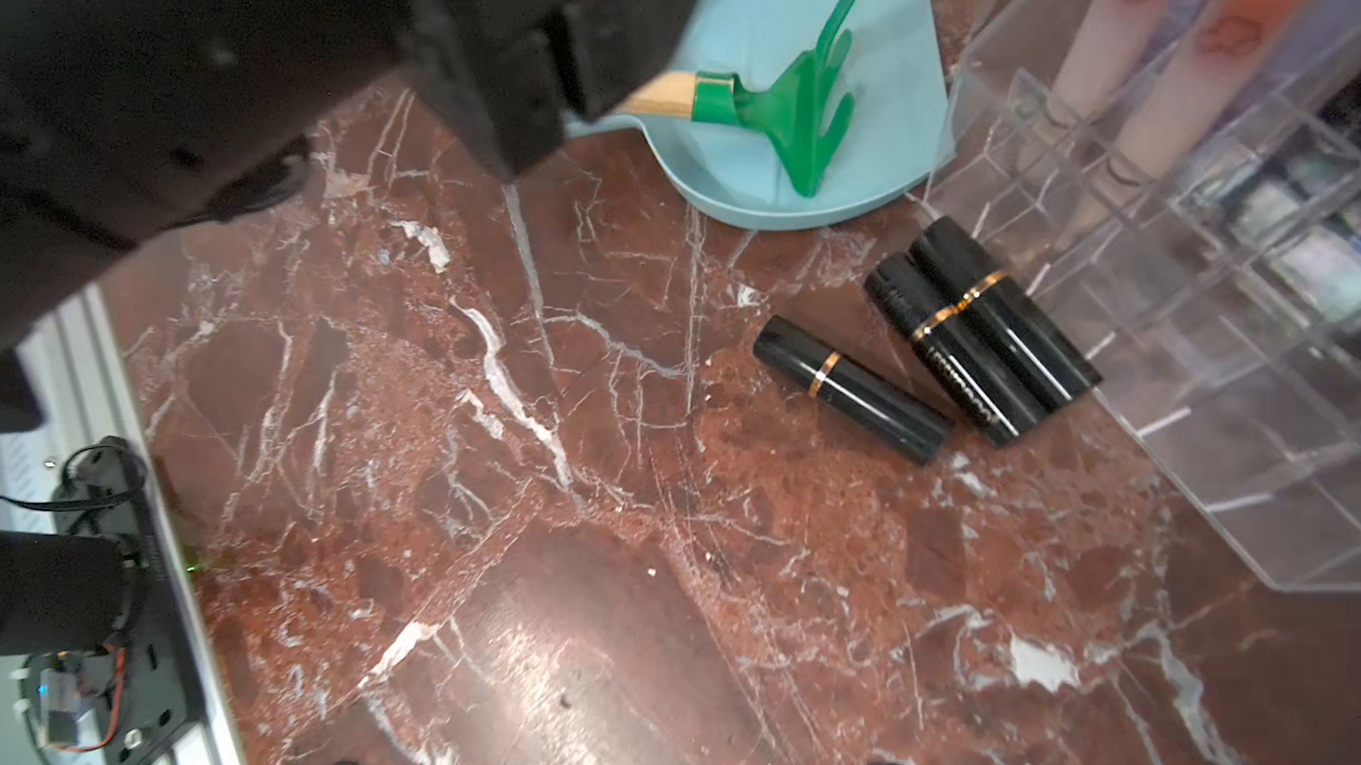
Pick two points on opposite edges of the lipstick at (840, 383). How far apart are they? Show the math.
Real size ≈ 7.8 cm
Edge pixels: (760, 333), (940, 445)
Apparent size = √((940 − 760)² + (445 − 333)²) = 212 px
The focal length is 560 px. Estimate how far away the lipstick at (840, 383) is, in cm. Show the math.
Distance = focal length × real size / apparent size = 560 × 7.8 / 212 = 20.6 cm
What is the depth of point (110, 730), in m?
0.322
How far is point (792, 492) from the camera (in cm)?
23.2
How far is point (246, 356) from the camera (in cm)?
36.3
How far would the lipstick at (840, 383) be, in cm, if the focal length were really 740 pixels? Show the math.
Distance = focal length × real size / apparent size = 740 × 7.8 / 212 = 27.2 cm
